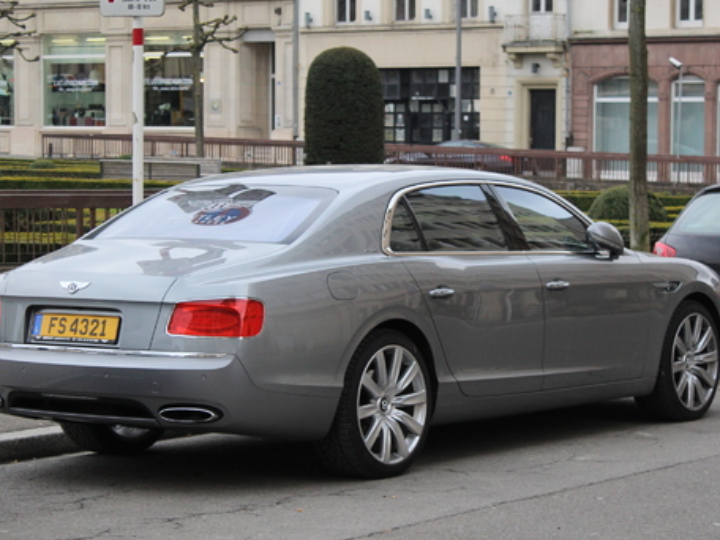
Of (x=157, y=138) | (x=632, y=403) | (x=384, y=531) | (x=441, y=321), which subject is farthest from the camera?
(x=157, y=138)

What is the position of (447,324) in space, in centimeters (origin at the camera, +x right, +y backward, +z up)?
(45, -809, -28)

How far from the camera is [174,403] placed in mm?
7089

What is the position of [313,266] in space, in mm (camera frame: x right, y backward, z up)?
(-219, -7494, 18)

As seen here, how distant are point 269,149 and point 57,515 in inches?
1817

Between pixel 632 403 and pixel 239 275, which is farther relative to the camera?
pixel 632 403

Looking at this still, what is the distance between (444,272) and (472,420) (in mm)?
1312

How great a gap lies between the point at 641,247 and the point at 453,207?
10078 millimetres

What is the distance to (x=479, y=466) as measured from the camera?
828 cm

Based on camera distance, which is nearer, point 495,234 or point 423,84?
point 495,234

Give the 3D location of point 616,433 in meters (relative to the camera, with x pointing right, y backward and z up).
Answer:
(1.55, -9.54, -0.99)

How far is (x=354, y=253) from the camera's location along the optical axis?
7.76 meters

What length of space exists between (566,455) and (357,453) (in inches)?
62.4

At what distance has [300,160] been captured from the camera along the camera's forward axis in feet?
169

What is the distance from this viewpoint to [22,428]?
28.9 ft

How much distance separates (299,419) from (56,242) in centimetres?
930

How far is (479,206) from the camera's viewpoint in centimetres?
871

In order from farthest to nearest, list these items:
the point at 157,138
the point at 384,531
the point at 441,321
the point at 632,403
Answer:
the point at 157,138 → the point at 632,403 → the point at 441,321 → the point at 384,531

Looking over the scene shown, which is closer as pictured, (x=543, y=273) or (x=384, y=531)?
(x=384, y=531)

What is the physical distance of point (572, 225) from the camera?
9.32 meters

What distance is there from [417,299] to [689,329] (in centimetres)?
278

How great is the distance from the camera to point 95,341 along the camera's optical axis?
729 centimetres

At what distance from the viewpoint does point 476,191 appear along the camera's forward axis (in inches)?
345
